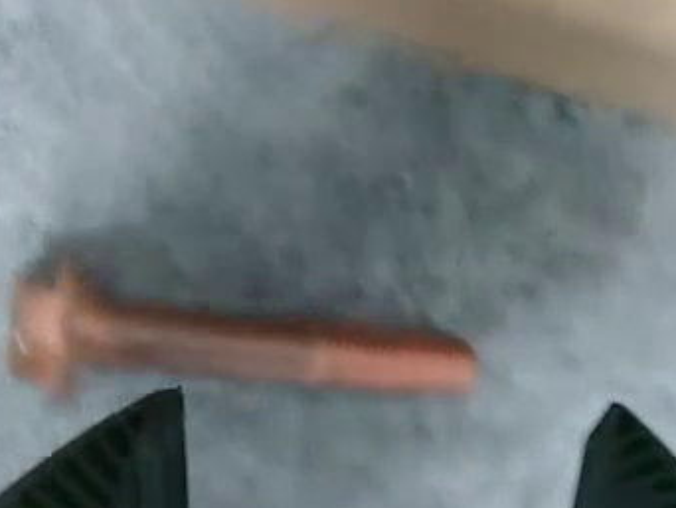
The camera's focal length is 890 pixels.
Q1. Camera distance of the surface at column 103, row 91? Use centimeters. Digits only.
A1. 13.0

Q2. Could you check if the surface at column 317, row 236 is closer to the camera than 11 cm?
A2. No.

Q3. Where along the depth axis is the bolt @ column 244, row 346, counting from the camera? Use centimeters. Digits only.
A3. 13.6

Q4. what is distance between the surface at column 469, row 216 and the bolt @ column 244, row 346
Use centimeters. Digits only.
A4. 4.5

Q5. I need the actual distance from the surface at column 263, row 358 to the surface at column 491, row 352, not the on-screen one. Use centimeters. Digits only.
A5. 4.4

Q6. Has the surface at column 469, row 216 got more than 35 cm of space between it and the camera?
A6. No.

Q7. Please estimate how far the surface at column 317, row 236 lies from the surface at column 135, row 477. Use centimeters. Digits only.
A7. 5.5

